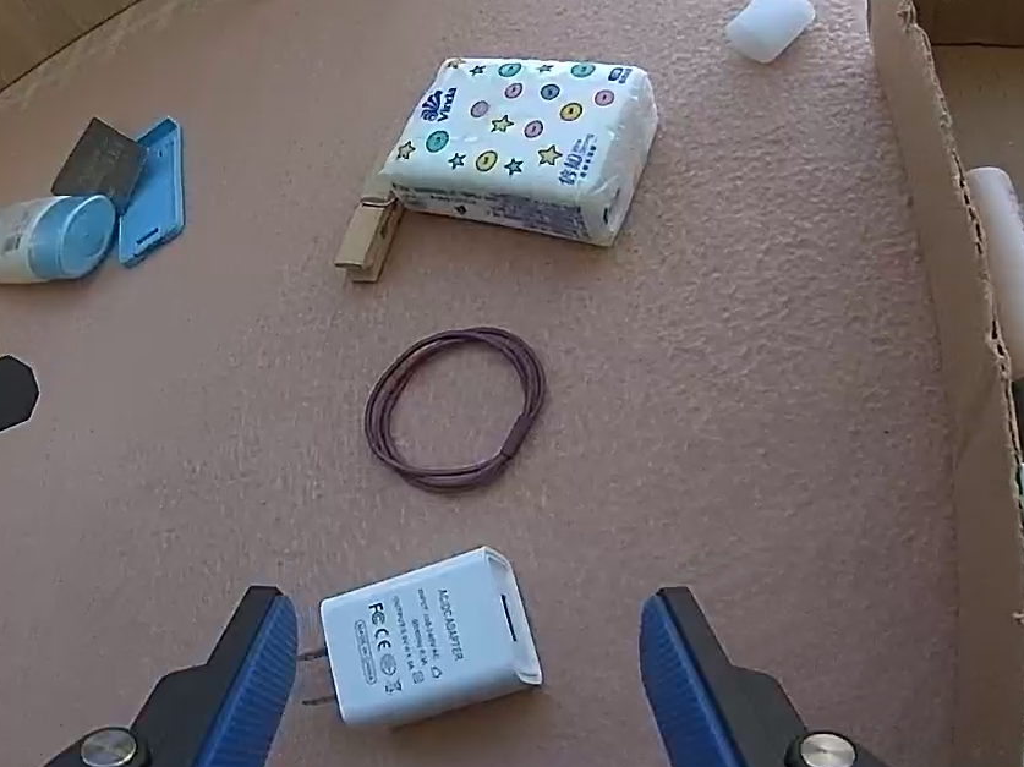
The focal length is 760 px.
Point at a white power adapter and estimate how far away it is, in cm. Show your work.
Pixel: (432, 637)
Edge pixels: (408, 572), (446, 710)
Size in pixels = √((446 − 408)² + (710 − 572)²) = 143 px
Actual size ≈ 3.4 cm
Depth = focal length × actual size / size in pixels = 760 × 3.4 / 143 = 18.1 cm
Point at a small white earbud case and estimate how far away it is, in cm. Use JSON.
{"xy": [768, 22], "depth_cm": 21.1}
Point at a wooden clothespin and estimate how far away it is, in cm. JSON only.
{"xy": [373, 246], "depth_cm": 23.9}
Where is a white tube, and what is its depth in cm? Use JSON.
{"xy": [1019, 295], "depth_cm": 14.0}
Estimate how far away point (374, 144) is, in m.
0.27
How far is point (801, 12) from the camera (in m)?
0.21
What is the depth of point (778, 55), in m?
0.22
